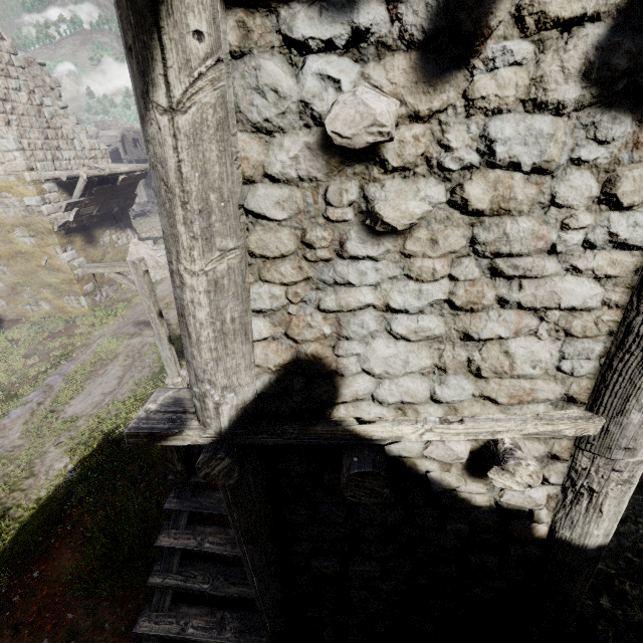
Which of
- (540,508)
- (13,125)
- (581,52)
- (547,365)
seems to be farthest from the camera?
(13,125)

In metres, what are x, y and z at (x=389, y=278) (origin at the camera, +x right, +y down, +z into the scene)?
(0.39, -0.24, 1.84)

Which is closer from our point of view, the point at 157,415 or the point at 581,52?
the point at 581,52

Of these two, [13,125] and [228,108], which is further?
[13,125]

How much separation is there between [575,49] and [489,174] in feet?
1.75

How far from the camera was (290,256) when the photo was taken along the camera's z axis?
72.2 inches

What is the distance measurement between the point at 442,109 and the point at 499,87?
247 millimetres

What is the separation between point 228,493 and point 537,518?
237 cm

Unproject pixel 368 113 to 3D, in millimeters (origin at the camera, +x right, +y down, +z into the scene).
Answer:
(205, -914, 1409)

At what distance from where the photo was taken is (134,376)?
1148 centimetres

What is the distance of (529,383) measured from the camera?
80.0 inches

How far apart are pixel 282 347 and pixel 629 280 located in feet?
6.44

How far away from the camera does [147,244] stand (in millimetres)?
22078

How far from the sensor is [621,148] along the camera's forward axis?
1480mm

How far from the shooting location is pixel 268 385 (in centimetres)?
220

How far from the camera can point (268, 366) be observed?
84.1 inches

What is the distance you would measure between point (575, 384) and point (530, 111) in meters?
1.58

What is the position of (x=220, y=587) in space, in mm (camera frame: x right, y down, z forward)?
(-1594, 4194, 5074)

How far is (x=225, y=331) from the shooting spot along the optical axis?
1932mm

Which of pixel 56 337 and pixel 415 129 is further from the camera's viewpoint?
pixel 56 337

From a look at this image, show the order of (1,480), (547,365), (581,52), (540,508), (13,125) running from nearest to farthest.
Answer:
(581,52) < (547,365) < (540,508) < (1,480) < (13,125)

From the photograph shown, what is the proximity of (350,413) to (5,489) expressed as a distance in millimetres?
10234

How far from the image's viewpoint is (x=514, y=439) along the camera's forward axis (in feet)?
7.07
